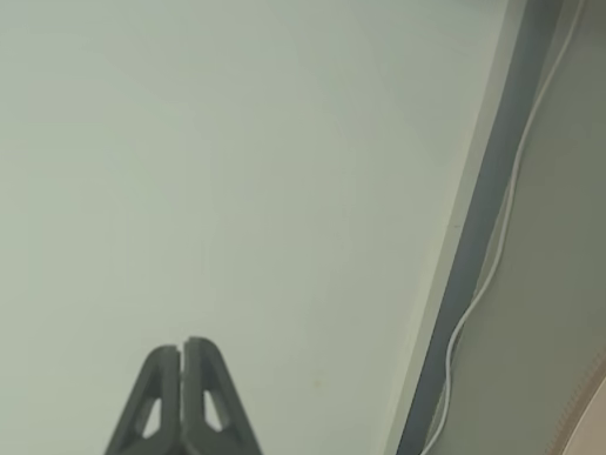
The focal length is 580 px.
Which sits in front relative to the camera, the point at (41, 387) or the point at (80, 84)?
the point at (80, 84)
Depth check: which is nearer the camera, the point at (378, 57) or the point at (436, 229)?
the point at (378, 57)
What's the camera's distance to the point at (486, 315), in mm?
roughly 874 mm
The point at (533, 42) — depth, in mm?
roughly 781 mm
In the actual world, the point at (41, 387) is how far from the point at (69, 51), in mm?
roughly 459 mm
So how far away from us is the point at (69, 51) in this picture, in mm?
roughly 624 mm
